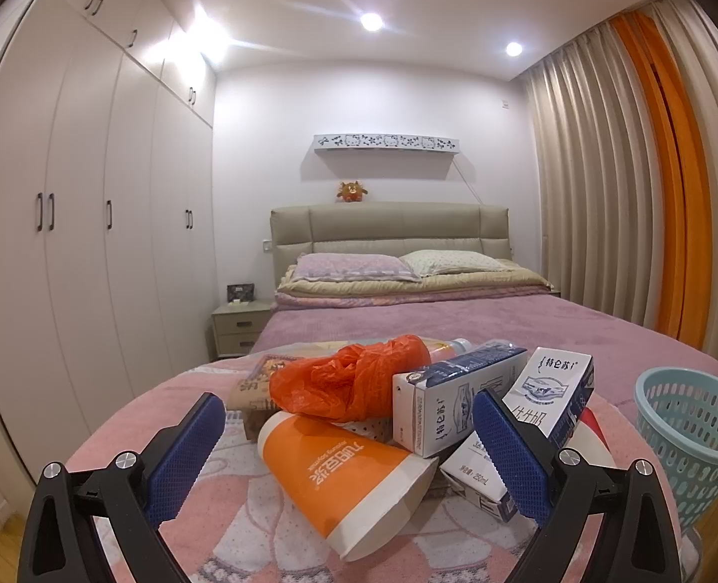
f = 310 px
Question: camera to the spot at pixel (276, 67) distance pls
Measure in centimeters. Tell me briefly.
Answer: From where the picture was taken, the spot at pixel (276, 67) is about 211.6 cm away.

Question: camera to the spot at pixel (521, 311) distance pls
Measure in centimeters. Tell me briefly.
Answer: From where the picture was taken, the spot at pixel (521, 311) is about 137.7 cm away.

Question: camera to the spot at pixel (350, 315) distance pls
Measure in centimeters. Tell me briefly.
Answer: From where the picture was taken, the spot at pixel (350, 315) is about 143.5 cm away.

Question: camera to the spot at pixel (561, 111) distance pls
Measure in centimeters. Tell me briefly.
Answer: From where the picture was taken, the spot at pixel (561, 111) is about 182.2 cm away.

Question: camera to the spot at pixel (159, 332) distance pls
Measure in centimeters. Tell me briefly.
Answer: From where the picture was taken, the spot at pixel (159, 332) is about 138.2 cm away.

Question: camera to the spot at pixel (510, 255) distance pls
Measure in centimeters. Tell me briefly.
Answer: From where the picture was taken, the spot at pixel (510, 255) is about 234.9 cm away.

